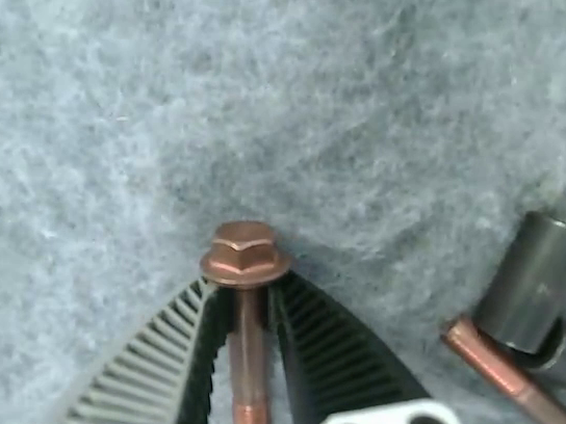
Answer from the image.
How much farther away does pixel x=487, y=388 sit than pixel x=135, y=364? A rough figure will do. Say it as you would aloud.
two inches
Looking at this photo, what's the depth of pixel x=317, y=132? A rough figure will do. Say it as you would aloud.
five inches
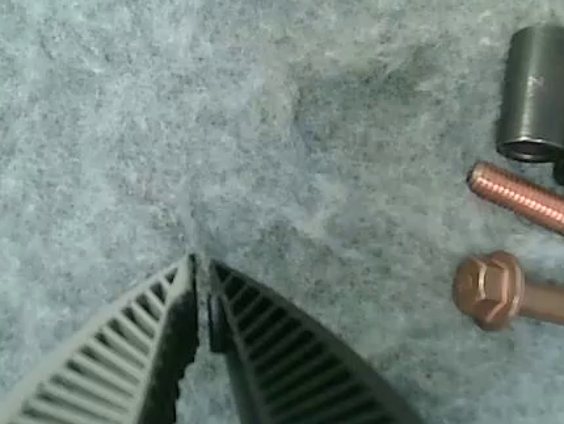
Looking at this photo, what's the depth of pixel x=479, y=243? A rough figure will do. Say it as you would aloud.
six inches
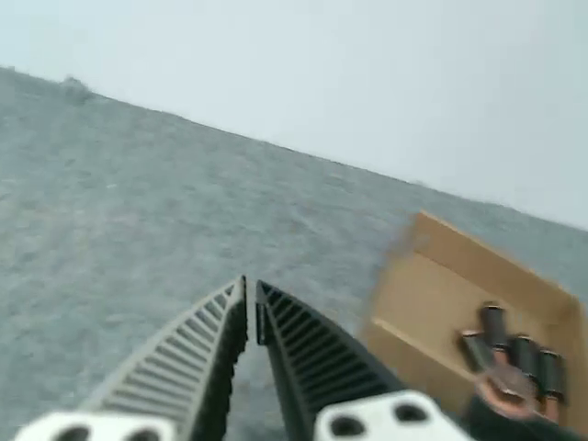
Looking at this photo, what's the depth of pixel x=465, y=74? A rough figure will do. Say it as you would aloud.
eighteen inches
